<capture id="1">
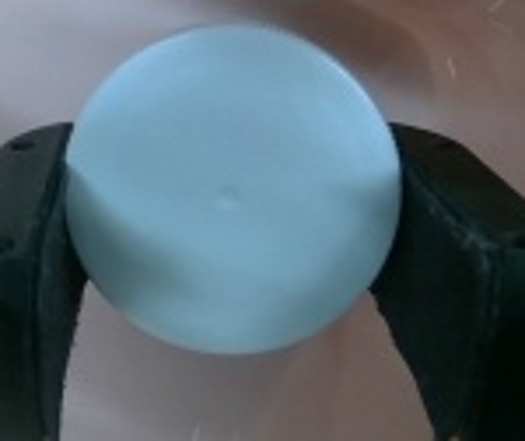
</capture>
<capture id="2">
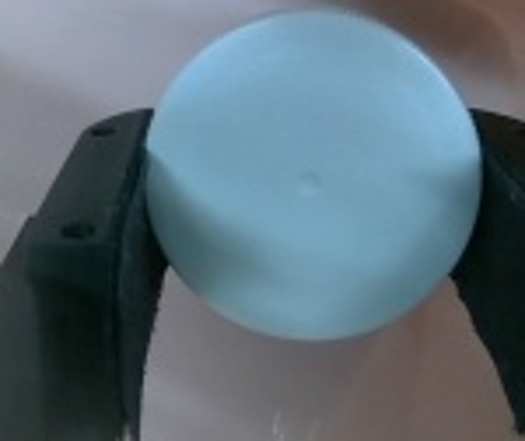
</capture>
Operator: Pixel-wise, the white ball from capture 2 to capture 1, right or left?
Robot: left
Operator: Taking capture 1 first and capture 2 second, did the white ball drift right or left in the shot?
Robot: right
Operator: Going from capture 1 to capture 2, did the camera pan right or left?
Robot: left
